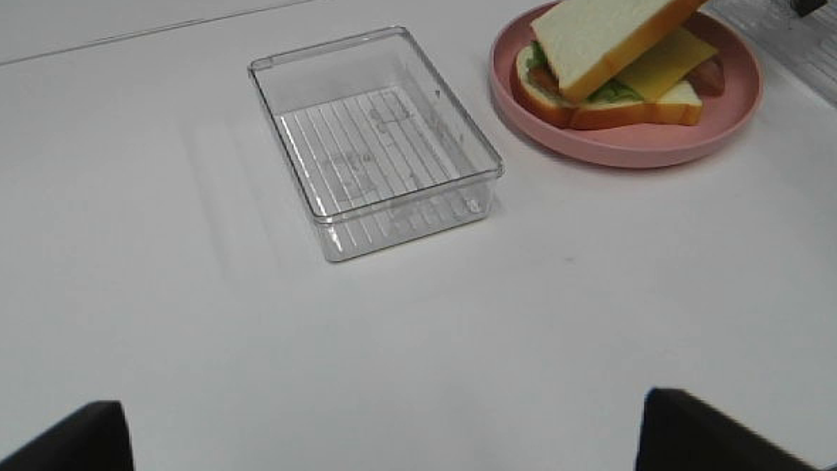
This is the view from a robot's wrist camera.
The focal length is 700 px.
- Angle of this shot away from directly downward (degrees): 43
